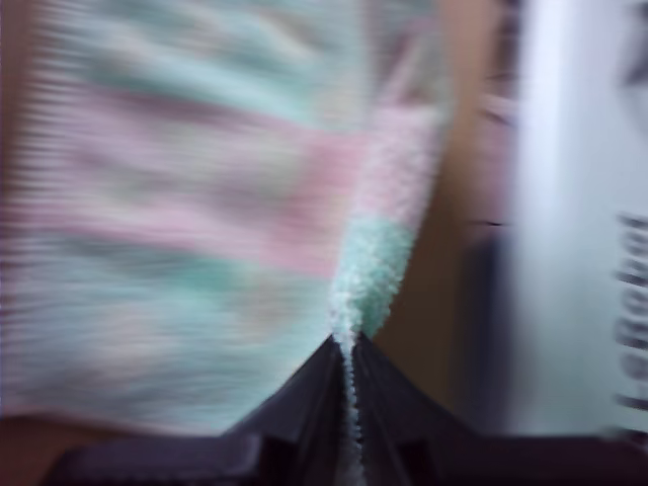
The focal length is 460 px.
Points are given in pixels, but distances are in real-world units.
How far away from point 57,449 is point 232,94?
7.15 inches

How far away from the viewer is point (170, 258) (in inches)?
8.53

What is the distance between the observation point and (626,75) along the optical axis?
1.032 feet

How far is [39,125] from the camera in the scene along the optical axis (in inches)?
8.47

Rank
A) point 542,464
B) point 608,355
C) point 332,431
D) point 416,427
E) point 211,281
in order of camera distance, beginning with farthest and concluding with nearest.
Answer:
1. point 608,355
2. point 211,281
3. point 332,431
4. point 416,427
5. point 542,464

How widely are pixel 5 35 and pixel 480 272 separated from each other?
269 millimetres

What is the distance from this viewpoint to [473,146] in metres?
0.273

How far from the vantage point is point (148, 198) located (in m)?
0.220

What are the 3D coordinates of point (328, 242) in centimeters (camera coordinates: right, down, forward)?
(-0.1, -0.3, 23.6)

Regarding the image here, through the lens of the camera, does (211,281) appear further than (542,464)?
Yes

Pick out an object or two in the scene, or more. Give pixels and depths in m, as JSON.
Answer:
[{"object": "towel", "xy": [203, 203], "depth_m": 0.226}]

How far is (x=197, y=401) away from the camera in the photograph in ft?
0.677

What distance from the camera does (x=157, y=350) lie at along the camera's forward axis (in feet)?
0.679

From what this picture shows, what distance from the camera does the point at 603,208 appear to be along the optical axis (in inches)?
11.16

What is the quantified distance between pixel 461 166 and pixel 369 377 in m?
0.194

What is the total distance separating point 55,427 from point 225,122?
15.9 cm

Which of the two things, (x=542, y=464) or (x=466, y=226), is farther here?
(x=466, y=226)

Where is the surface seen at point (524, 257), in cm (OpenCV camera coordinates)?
(11.1, 0.5, 26.4)
